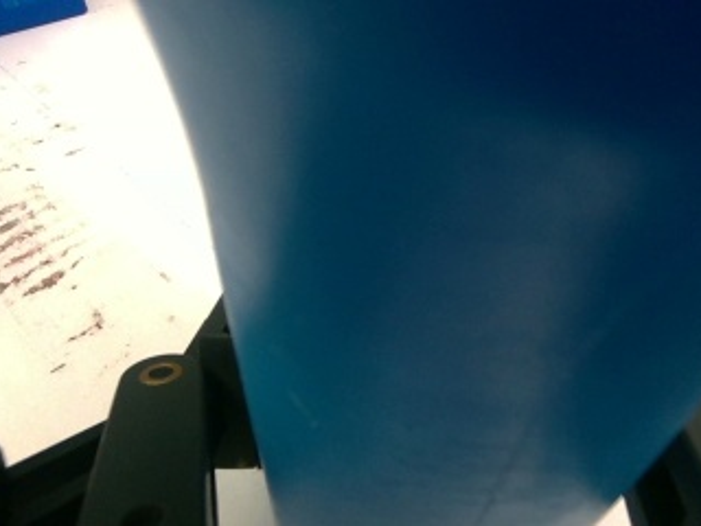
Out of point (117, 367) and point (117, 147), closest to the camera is point (117, 367).
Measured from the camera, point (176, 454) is 0.060 meters away.
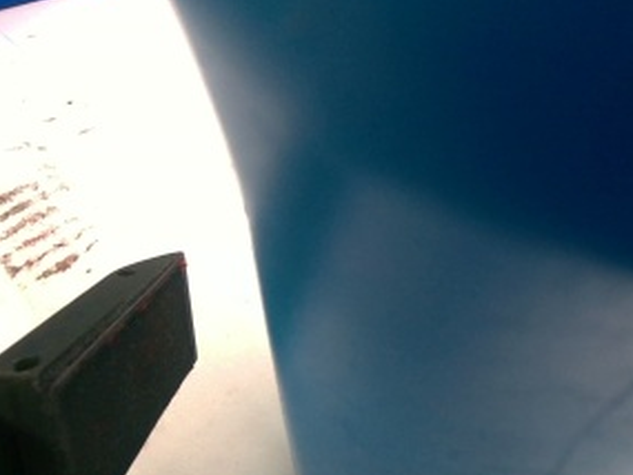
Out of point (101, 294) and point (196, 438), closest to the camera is point (101, 294).
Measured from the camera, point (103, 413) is 0.071 meters away.
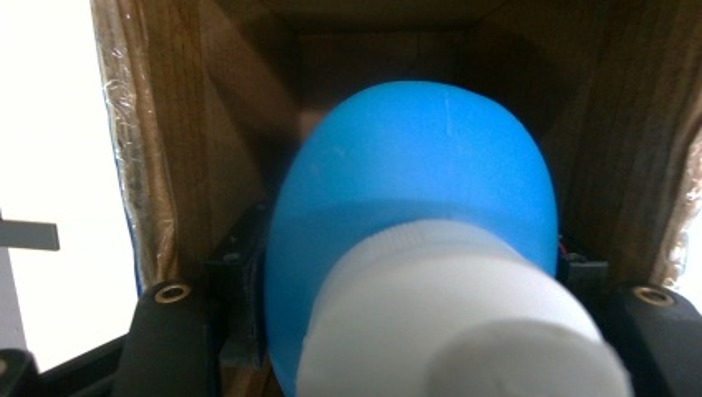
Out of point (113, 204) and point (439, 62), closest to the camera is point (439, 62).
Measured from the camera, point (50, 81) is 0.233 meters away.
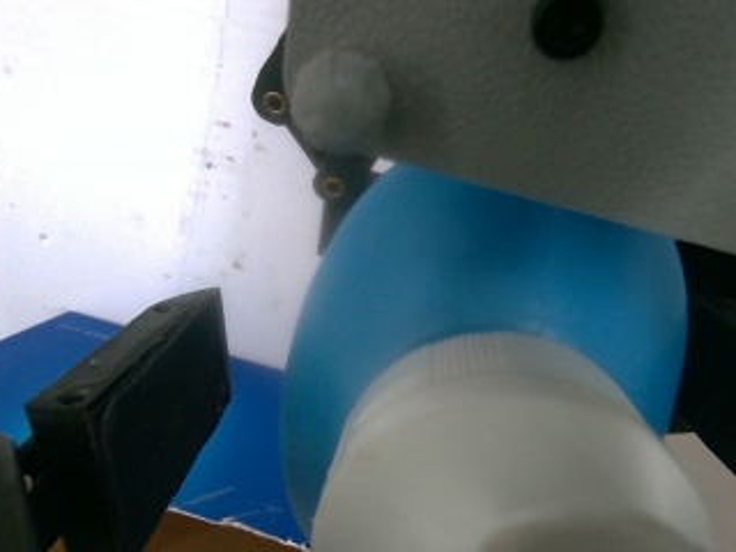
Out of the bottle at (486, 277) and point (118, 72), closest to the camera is the bottle at (486, 277).
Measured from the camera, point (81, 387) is 0.070 meters away.
